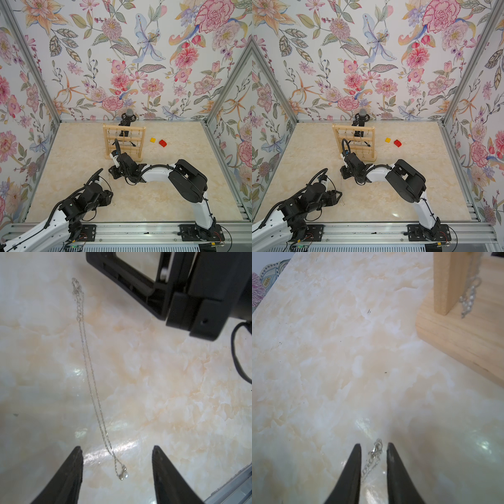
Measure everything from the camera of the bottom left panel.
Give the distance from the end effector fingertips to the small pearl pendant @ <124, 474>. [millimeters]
70
